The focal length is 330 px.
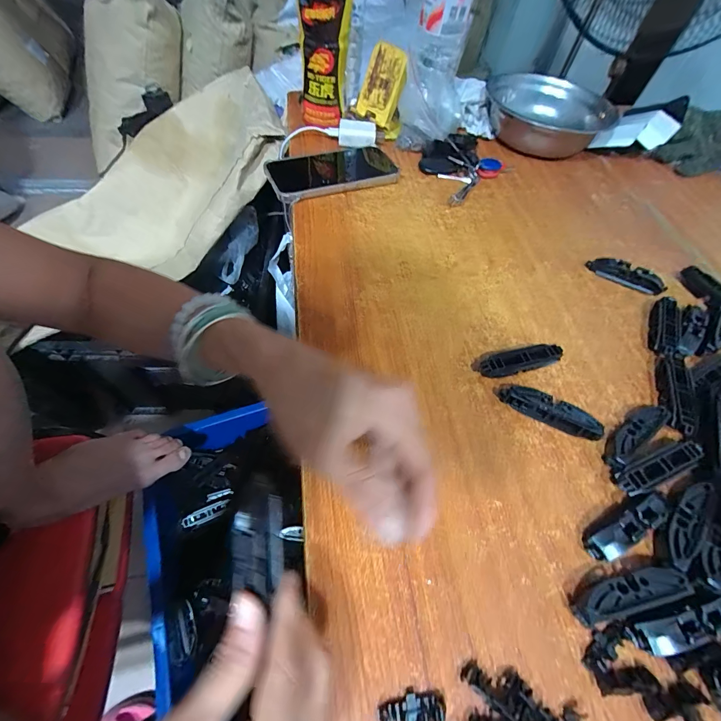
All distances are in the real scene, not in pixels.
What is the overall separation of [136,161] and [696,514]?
94.6 centimetres

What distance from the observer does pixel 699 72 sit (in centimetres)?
53.3

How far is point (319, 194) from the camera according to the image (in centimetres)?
41.6

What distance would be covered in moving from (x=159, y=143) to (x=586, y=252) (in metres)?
0.814

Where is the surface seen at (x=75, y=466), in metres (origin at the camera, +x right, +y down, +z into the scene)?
(-0.326, 0.121, 0.379)

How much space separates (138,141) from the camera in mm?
685

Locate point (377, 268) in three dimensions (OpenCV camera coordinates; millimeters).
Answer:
(18, -99, 359)

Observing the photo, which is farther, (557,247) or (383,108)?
(383,108)

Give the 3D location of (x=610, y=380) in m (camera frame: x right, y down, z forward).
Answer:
(0.228, 0.018, 0.302)

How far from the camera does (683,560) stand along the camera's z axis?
0.212 meters

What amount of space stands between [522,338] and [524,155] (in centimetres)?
37.6

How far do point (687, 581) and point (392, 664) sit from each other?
0.188 m

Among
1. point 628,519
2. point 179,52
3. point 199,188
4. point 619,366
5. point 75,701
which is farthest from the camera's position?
point 179,52

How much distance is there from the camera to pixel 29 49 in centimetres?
148.2

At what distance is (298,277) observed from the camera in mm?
340

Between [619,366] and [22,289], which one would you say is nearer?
[22,289]

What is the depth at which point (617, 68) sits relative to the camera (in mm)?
626

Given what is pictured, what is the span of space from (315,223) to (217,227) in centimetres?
36.9

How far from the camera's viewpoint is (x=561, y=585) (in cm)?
21.3

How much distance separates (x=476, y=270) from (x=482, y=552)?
10.91 inches

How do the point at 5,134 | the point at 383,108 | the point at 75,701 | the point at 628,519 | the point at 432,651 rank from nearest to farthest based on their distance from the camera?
the point at 432,651
the point at 628,519
the point at 75,701
the point at 383,108
the point at 5,134

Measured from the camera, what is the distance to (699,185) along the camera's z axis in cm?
51.0
